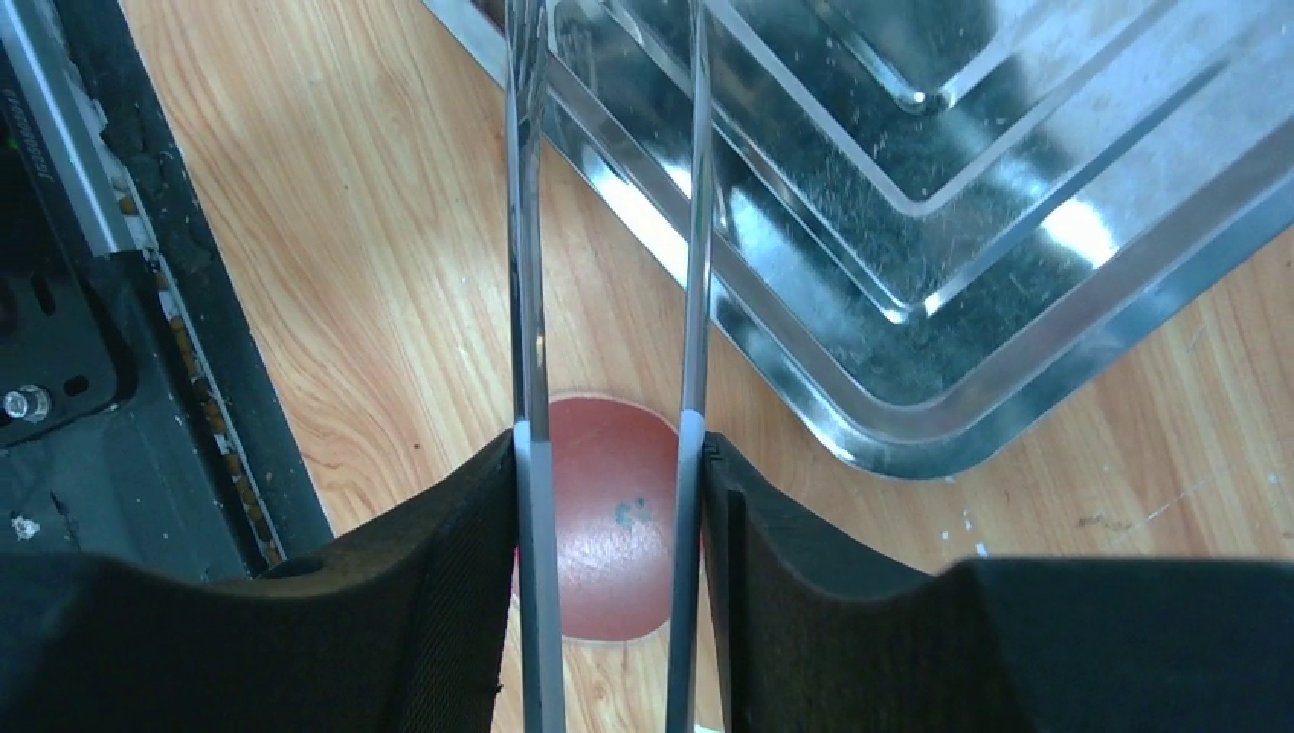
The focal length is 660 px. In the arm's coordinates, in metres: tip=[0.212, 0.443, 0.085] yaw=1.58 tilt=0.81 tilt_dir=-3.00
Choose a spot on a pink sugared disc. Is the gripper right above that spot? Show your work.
Pink sugared disc: pixel (612, 439)
Spot straight below the gripper: (651, 408)
Error right in the picture ≈ -0.013 m
Error up in the picture ≈ -0.010 m
Picture right, in the arm's axes = (cos(yaw), sin(yaw)) = (cos(1.58), sin(1.58)) = (-0.009, 1.000)
Picture up, in the arm's axes = (-sin(yaw), cos(yaw)) = (-1.000, -0.009)
Move = error right × picture right + error up × picture up = -0.013 × (-0.009, 1.000) + (-0.010) × (-1.000, -0.009) = (0.010, -0.013) m
Target = tip + move = (0.212, 0.443) + (0.010, -0.013) = (0.222, 0.430) m
Distance to move = √(0.010² + (-0.013)²) = 0.016 m
Lined up (within 0.02 m)? 0.016 < 0.02, so yes
